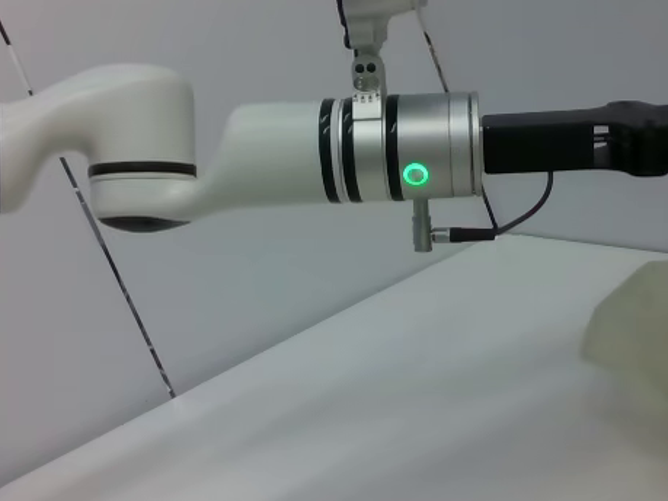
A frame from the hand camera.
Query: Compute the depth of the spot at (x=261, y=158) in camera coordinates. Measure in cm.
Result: around 46 cm
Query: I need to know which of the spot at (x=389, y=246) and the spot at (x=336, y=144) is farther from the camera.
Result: the spot at (x=389, y=246)
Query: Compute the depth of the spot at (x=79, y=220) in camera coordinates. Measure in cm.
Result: around 87 cm
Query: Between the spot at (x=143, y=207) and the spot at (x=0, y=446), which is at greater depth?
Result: the spot at (x=0, y=446)
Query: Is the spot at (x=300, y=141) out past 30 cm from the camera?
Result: yes
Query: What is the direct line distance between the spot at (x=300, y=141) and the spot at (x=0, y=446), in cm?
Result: around 56 cm
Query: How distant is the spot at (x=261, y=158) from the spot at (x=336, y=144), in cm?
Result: around 4 cm
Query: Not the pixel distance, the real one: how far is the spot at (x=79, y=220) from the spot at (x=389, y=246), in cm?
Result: around 33 cm
